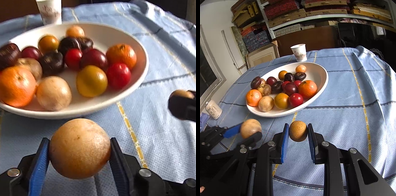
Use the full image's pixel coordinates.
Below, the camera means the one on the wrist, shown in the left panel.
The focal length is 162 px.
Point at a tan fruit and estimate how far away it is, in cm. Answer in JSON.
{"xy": [80, 148], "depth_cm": 10.1}
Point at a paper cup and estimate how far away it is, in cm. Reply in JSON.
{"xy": [49, 9], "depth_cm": 37.9}
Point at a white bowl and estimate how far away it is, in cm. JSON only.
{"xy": [141, 65], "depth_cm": 20.7}
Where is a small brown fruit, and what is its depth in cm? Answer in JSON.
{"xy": [182, 95], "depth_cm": 11.5}
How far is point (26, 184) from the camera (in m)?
0.071
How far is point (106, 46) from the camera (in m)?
0.294
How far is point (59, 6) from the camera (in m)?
0.392
